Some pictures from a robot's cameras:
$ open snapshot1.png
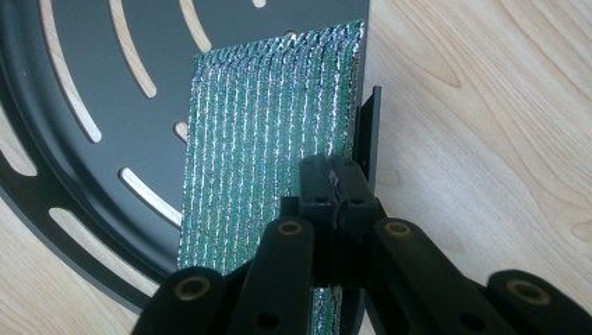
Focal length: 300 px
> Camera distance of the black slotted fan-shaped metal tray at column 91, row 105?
17.2 centimeters.
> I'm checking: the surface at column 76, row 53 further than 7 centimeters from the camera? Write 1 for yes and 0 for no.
1
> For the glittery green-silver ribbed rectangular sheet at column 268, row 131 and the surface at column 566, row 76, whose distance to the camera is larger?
The surface at column 566, row 76.
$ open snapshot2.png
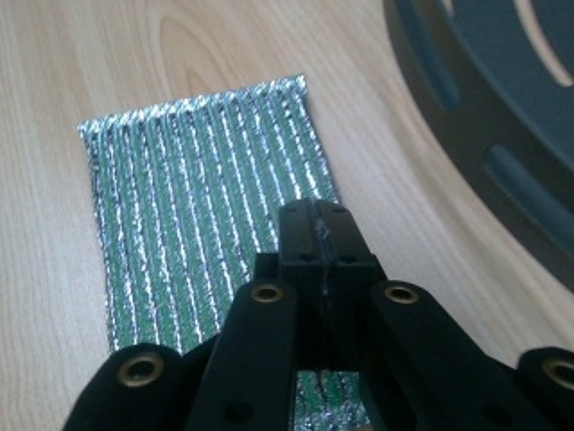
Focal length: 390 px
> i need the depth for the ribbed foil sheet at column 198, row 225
14.7 centimeters.
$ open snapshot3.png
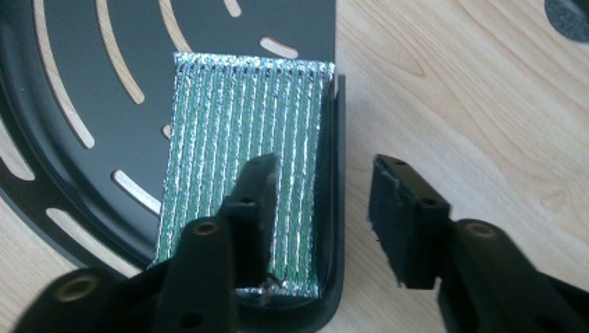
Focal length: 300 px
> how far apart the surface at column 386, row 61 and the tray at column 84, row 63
18.9 centimeters.
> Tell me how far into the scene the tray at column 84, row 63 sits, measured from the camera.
18.8 centimeters.
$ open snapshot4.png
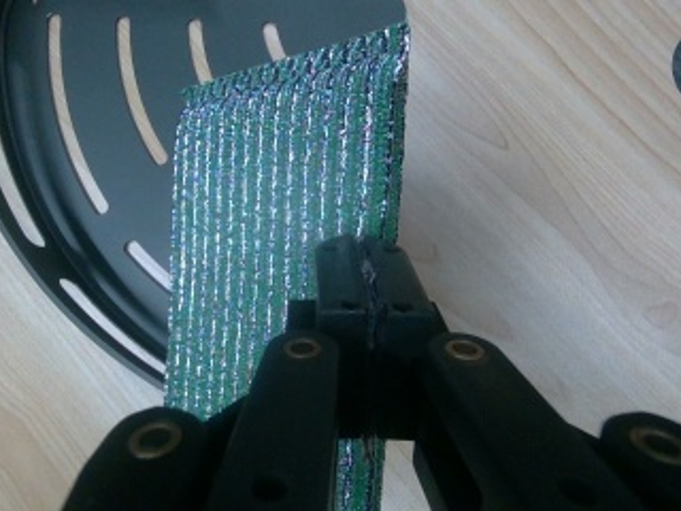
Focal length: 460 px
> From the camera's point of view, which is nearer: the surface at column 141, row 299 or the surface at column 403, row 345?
The surface at column 403, row 345.
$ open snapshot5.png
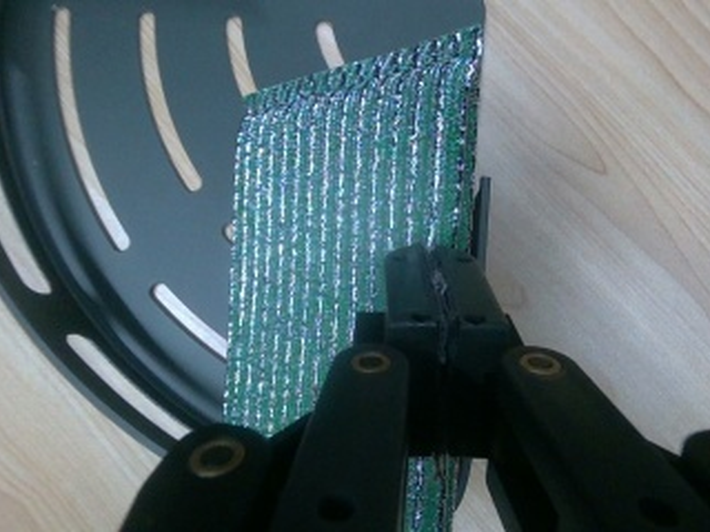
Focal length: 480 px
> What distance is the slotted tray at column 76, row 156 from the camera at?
21.9 centimeters.
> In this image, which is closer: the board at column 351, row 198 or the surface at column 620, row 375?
The board at column 351, row 198.
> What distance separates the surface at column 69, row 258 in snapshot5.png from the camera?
21.4 centimeters.
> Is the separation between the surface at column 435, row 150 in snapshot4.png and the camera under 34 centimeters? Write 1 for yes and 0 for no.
1
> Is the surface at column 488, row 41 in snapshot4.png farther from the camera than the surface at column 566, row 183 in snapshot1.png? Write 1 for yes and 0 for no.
1
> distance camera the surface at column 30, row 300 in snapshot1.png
16.9 centimeters.
